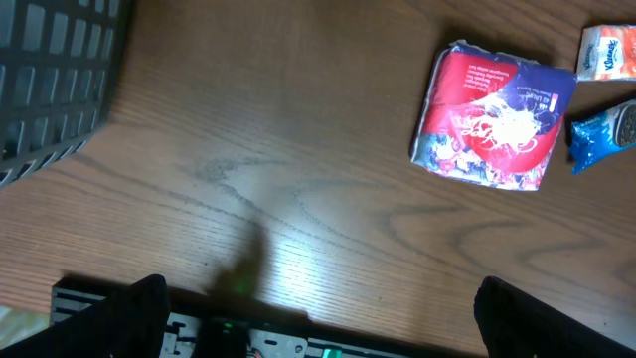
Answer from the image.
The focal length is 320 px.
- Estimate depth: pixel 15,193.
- 13.6 in or so.
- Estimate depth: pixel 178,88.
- 13.1 in or so.
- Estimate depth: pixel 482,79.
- 11.6 in or so.
